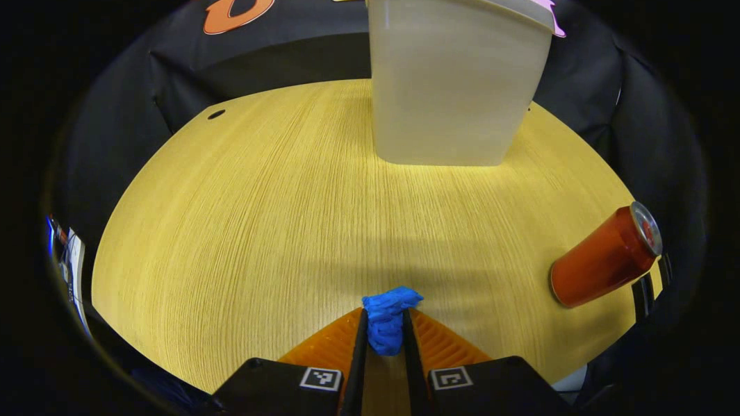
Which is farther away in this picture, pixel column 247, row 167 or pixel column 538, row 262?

Pixel column 247, row 167

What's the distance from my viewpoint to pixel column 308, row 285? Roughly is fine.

146 mm

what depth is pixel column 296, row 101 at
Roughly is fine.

375 mm

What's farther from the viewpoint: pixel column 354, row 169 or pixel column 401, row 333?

Pixel column 354, row 169

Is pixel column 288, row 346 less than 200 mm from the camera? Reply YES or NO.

YES

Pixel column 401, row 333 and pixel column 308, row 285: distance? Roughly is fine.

75 mm

